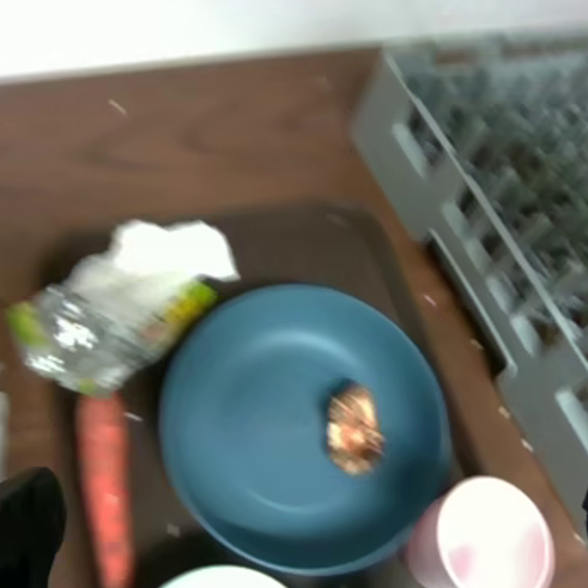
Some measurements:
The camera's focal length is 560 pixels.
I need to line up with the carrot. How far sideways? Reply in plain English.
From here, 14.5 cm to the left.
